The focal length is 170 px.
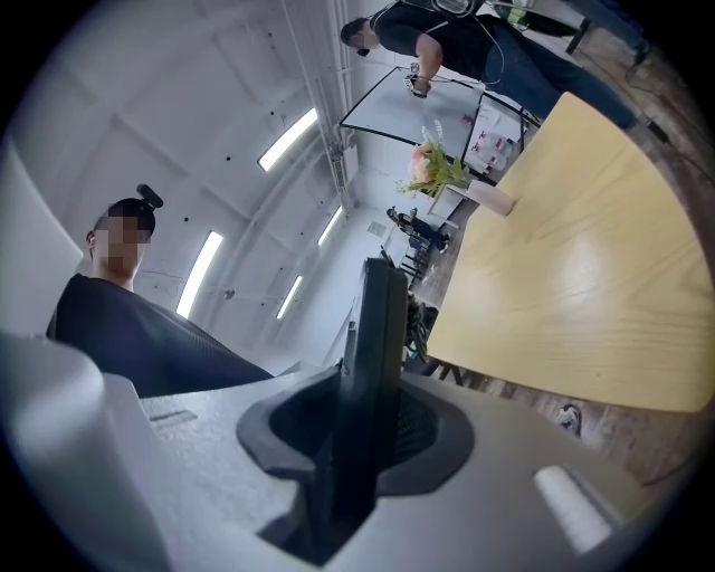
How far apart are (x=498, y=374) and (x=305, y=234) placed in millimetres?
4433

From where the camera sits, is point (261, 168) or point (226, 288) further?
point (226, 288)

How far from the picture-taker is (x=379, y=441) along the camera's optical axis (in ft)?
0.209

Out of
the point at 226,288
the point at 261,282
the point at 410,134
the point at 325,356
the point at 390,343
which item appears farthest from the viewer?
the point at 325,356

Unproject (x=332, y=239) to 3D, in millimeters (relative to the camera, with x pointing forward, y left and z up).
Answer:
(4859, 744, 1352)

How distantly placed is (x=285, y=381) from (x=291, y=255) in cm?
425.2

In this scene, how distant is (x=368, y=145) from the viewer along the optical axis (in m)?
3.292

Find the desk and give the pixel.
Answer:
[581,269]

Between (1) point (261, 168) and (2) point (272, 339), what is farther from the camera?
(2) point (272, 339)

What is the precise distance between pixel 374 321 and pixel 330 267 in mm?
4706

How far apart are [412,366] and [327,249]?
13.678 feet

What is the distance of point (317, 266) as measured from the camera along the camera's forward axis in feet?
15.514

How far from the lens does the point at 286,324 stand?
449.6 cm

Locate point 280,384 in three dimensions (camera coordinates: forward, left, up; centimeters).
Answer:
(7.0, 3.7, -4.8)

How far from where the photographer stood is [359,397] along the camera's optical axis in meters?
0.070

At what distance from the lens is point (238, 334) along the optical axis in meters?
3.273

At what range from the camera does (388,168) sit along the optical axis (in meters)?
3.712

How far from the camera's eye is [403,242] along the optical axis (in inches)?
184.60
